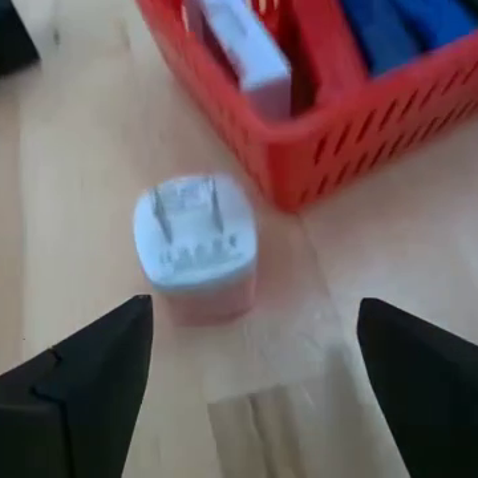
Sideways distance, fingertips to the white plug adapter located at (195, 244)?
Left: 1.5 centimeters.
